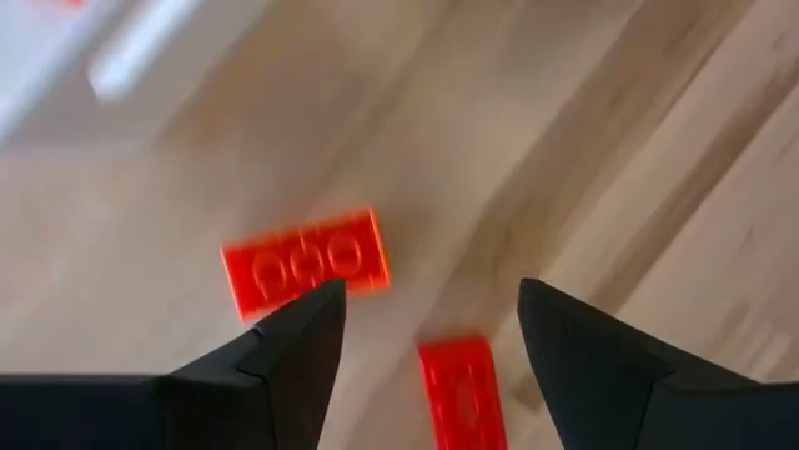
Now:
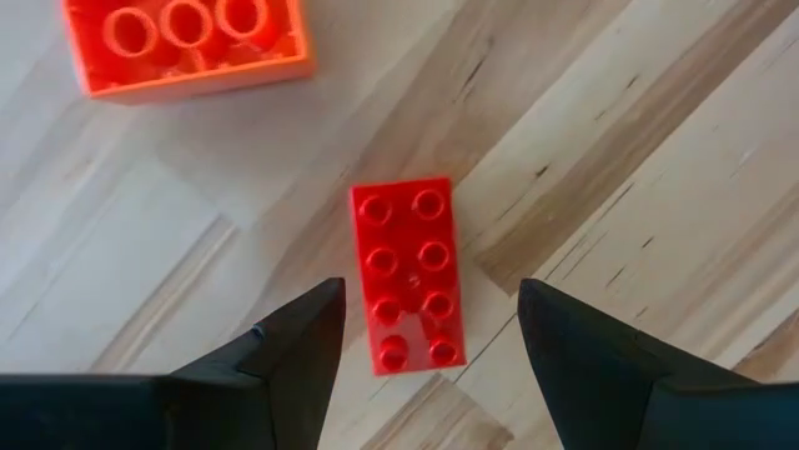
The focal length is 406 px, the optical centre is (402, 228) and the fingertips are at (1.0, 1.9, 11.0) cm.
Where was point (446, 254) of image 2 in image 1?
[492, 401]
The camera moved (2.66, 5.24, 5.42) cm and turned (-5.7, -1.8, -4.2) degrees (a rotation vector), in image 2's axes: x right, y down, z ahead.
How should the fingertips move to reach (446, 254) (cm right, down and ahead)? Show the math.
Match in image 1: (492, 401)
Lens distortion: small
Without the rotation = (492, 401) rotated by (5.7, 1.8, 4.2) degrees = (491, 362)
Shift in y = 362 - 254 = 108 px
Pixels from centre = 362 - 228 = 134 px
Depth = (focal length * move down - pixels from centre * move ahead) / shift = (406 * 5.24 - 134 * 5.42) / 108 = (2127.44 - 726.28) / 108 = 1401.16 / 108 = 13.0 cm
Right of the camera = (x - centre x) * depth / focal length = (446 - 402) * 13.0 / 406 = 1.4 cm
Down from the camera = (y - centre y) * depth / focal length = (254 - 228) * 13.0 / 406 = 0.8 cm
Offset = (right, down, depth) - fingertips = (1.4, 0.8, 13.0) - (1.0, 1.9, 11.0) = (0.4, -1.1, 2.0) cm
Would closing now pinch that exact spot? no
